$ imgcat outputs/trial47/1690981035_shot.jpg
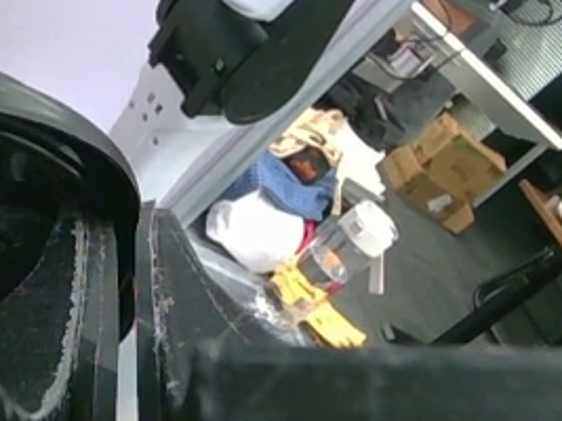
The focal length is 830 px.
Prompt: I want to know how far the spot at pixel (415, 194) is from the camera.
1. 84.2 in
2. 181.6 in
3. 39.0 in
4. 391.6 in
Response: 2

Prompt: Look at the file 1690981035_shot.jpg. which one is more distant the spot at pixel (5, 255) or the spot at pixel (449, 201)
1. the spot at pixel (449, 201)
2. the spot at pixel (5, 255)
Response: 1

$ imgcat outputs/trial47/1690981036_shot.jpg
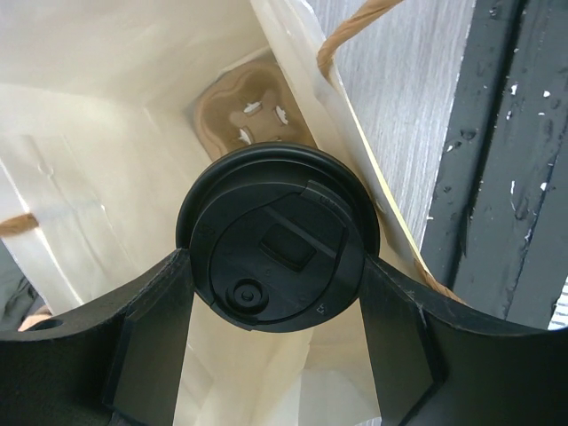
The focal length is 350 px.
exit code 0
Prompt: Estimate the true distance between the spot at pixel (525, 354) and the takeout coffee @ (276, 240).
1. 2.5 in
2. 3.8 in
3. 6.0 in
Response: 2

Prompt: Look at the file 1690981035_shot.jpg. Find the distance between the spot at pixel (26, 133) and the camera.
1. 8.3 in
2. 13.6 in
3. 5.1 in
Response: 3

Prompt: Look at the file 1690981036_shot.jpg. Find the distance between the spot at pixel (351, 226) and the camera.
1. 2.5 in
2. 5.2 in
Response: 2

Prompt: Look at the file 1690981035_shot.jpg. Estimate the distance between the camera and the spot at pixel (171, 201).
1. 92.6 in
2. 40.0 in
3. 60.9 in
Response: 2

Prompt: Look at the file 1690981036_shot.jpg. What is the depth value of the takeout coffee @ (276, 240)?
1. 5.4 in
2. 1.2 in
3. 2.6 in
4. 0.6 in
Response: 1

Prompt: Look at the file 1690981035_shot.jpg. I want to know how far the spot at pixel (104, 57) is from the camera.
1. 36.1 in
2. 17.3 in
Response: 1

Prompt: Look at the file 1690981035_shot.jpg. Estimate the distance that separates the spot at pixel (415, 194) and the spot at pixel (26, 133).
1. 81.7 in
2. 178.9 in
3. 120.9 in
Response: 2

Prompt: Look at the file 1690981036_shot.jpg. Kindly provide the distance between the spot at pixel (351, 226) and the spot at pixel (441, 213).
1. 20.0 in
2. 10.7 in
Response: 2

